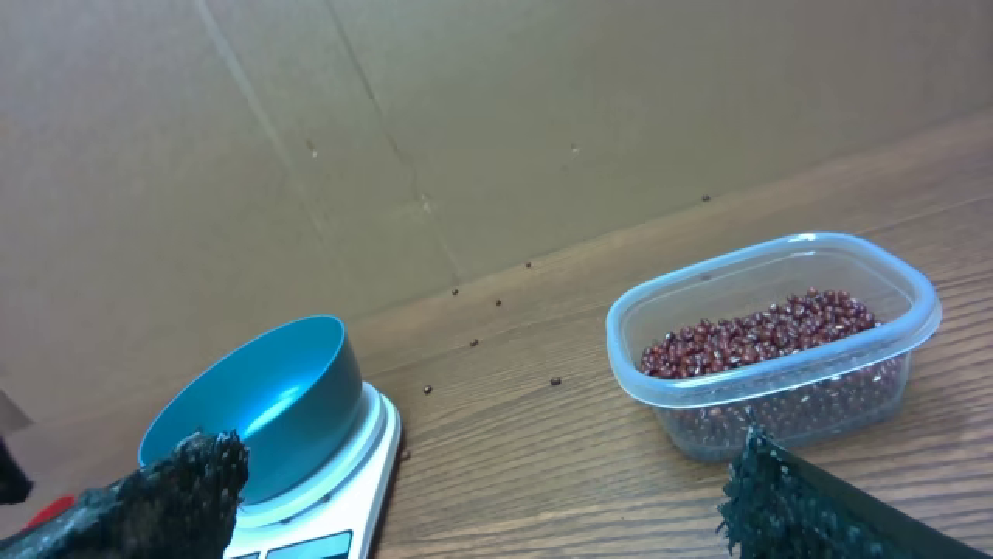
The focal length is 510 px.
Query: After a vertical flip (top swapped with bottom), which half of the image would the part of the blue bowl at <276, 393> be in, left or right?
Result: Left.
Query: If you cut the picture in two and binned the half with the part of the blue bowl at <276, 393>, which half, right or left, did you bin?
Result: Left.
